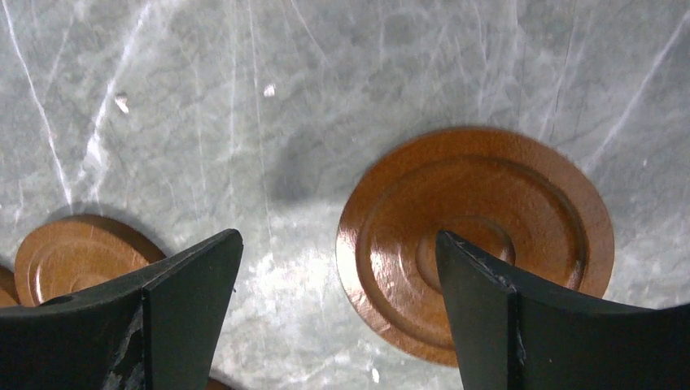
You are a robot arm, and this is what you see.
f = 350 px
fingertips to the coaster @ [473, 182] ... 6 cm
